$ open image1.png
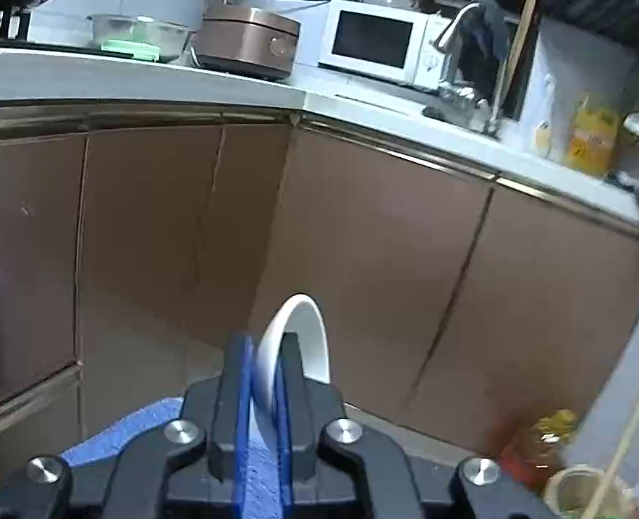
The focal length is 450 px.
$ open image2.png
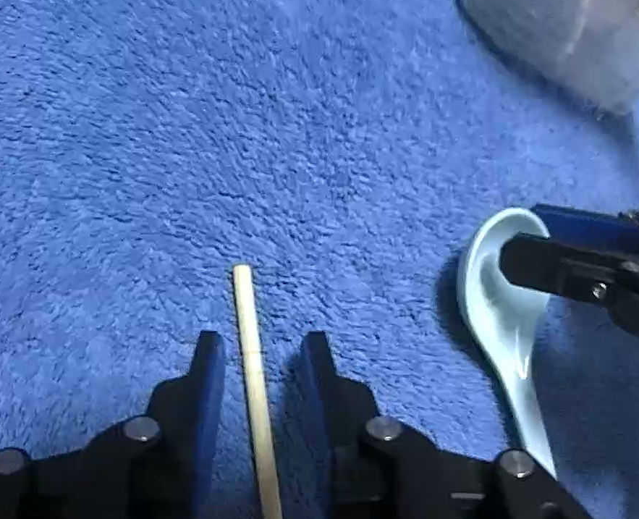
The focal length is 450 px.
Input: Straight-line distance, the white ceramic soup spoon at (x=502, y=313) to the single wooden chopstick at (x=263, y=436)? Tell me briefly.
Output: Approximately 9.4cm.
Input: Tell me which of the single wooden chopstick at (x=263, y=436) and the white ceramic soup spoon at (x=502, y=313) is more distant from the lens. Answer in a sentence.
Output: The more distant is the white ceramic soup spoon.
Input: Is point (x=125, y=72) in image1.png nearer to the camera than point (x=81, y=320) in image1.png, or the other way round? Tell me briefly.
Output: Point (x=125, y=72) in image1.png, it seems.
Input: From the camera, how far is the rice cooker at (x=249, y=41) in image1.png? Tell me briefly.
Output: 115.2cm or so.
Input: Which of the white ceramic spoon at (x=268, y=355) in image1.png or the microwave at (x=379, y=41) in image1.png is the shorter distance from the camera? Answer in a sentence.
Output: That would be the white ceramic spoon.
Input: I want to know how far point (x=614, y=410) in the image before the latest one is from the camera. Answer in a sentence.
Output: It's roughly 79.0cm from the lens.
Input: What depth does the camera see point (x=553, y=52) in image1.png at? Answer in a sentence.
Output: I'd estimate 115.9cm.
